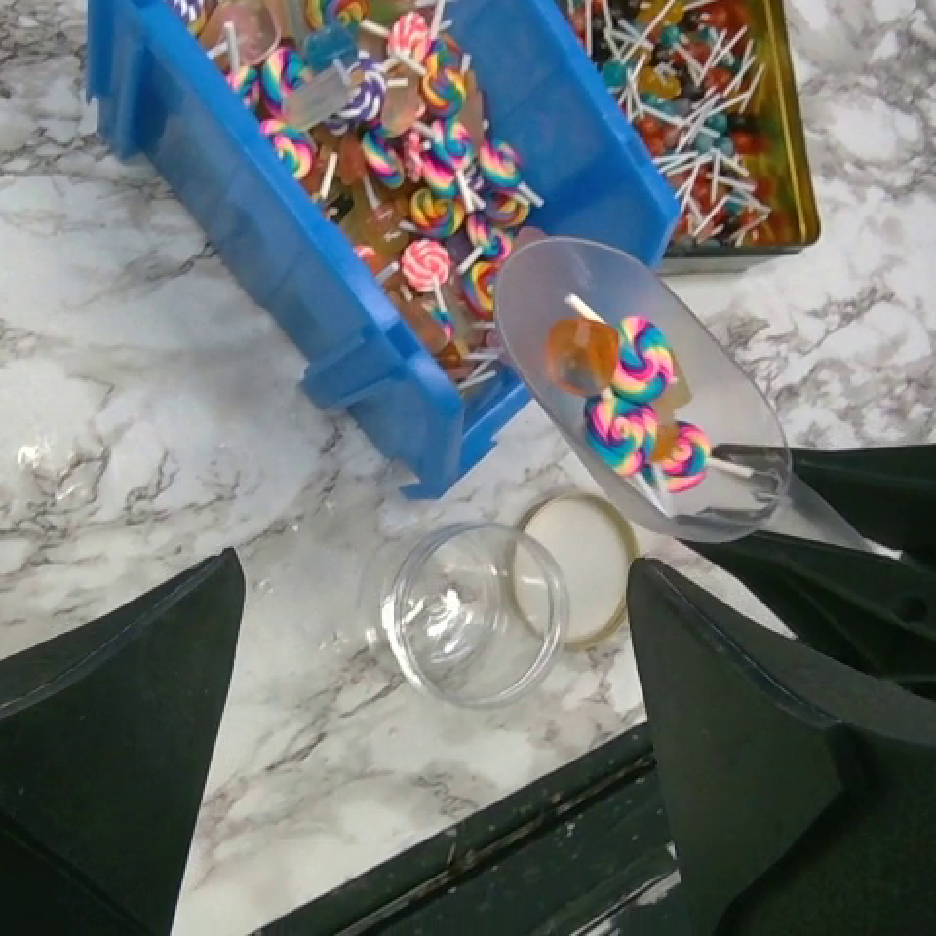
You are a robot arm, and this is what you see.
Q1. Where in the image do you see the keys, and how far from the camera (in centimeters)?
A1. I'd need a view that shows the keys, and this one doesn't.

Q2. State whether the round gold lid at <599, 558> appears left or right of the gripper.
A2. Right

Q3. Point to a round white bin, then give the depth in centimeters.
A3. There isn't a round white bin in this view.

Q4. Point to the blue plastic bin, then give the depth in centimeters.
A4. <248, 213>, 29 centimeters

